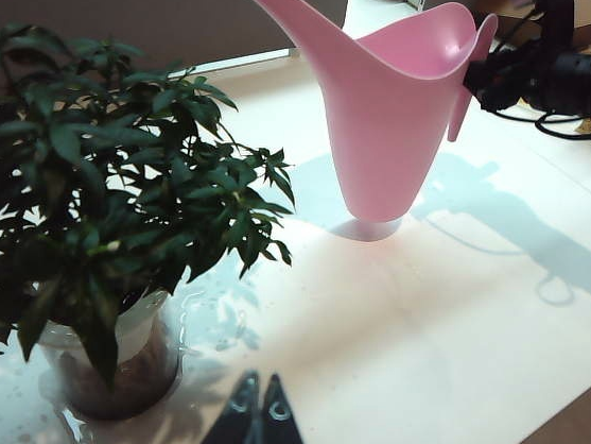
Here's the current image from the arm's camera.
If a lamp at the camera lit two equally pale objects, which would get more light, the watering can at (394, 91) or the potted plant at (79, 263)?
the potted plant

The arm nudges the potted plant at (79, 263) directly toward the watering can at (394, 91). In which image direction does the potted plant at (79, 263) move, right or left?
right

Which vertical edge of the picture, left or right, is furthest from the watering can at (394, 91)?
left

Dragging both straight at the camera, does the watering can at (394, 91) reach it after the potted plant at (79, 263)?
yes

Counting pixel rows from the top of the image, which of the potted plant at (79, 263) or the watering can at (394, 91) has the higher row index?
the potted plant

